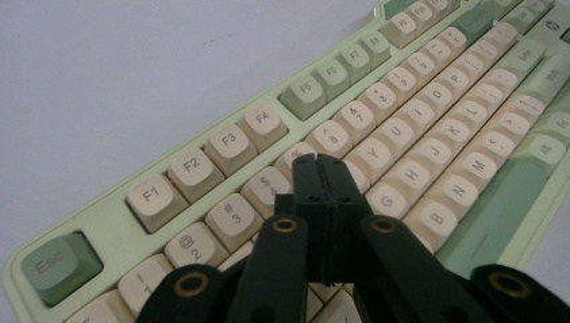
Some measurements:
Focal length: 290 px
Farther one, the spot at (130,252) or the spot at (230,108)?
the spot at (230,108)
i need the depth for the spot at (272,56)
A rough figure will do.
21 cm
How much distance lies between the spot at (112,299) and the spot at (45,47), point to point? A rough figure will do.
21 cm
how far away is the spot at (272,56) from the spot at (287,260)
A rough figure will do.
18 cm
